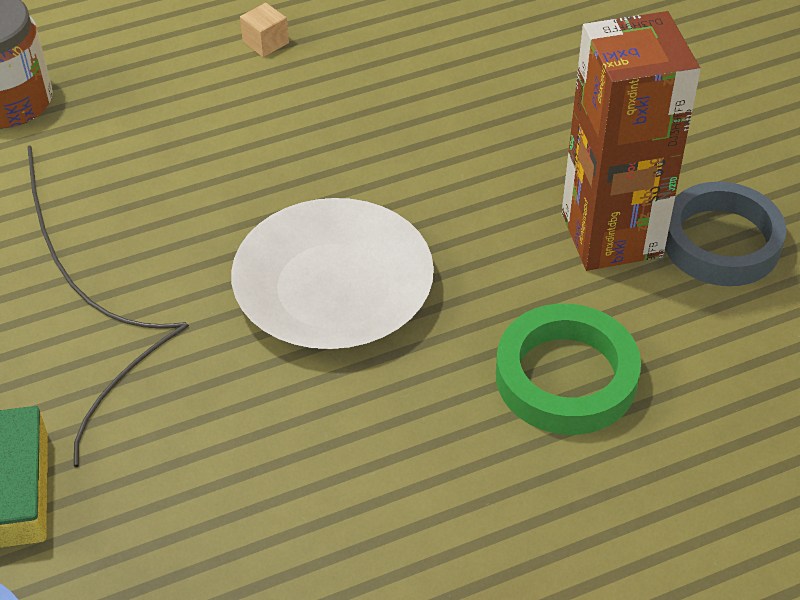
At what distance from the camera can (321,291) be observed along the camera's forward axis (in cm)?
114.6

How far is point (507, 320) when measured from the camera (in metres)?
1.130

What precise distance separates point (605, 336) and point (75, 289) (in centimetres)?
43.5

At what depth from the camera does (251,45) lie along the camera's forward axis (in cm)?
135.2

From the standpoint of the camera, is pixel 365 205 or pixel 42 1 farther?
pixel 42 1

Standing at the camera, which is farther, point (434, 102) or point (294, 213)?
point (434, 102)

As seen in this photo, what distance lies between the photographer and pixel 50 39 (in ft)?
4.490

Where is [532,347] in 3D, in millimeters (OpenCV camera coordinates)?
(105, 38, 1109)

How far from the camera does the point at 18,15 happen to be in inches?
48.62

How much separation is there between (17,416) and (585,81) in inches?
19.55

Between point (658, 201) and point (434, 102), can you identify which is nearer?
point (658, 201)

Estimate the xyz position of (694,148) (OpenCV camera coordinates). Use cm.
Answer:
(26.6, -13.7, 125.9)

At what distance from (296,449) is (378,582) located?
12.9 cm

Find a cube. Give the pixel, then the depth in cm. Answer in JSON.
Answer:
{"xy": [264, 29], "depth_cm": 132.6}

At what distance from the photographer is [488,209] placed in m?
1.212

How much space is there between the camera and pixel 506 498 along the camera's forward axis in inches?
40.12

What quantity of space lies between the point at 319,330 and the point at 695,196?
1.124 feet

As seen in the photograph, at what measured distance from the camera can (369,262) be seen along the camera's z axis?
1167 millimetres
